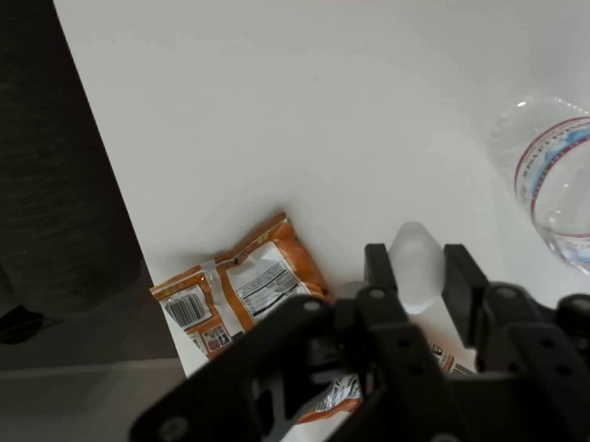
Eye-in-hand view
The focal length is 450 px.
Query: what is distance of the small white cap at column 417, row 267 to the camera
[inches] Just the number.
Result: 6.4
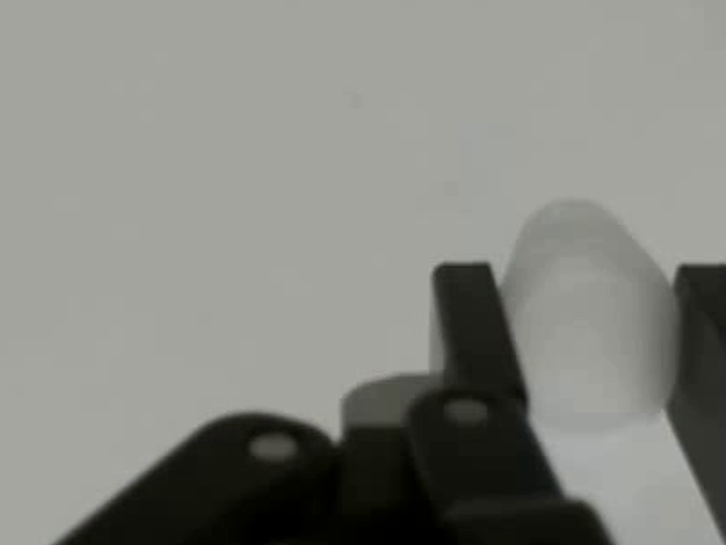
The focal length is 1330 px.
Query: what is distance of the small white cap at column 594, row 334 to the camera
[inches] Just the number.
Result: 6.5
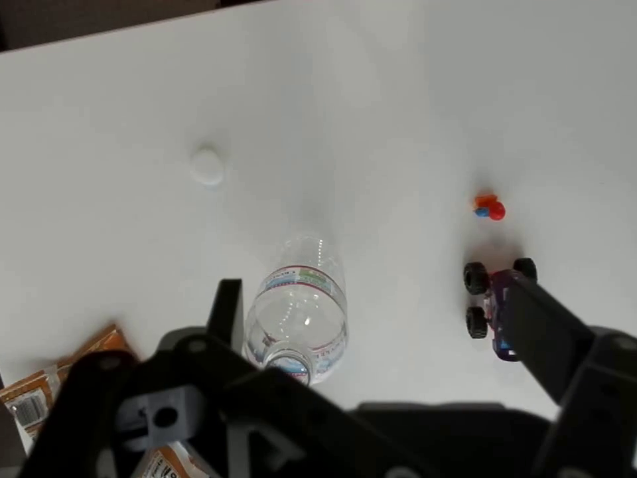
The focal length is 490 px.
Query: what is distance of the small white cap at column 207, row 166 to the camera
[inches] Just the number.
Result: 16.2
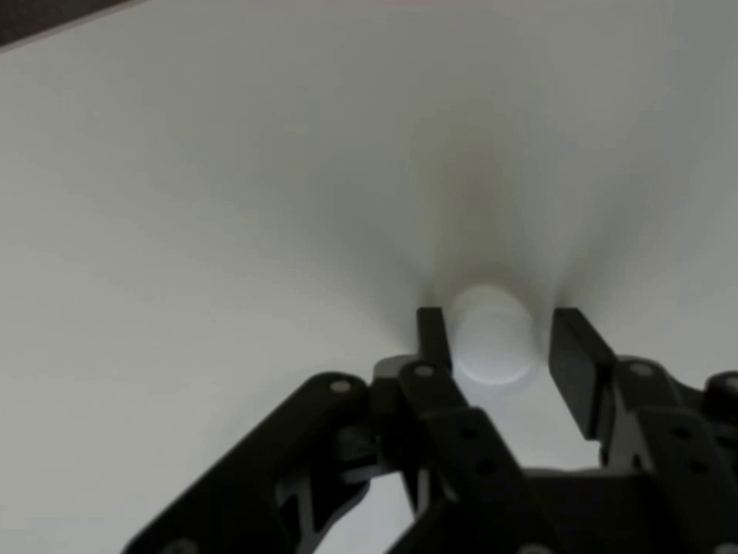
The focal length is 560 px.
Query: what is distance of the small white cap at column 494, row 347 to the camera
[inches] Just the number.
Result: 6.4
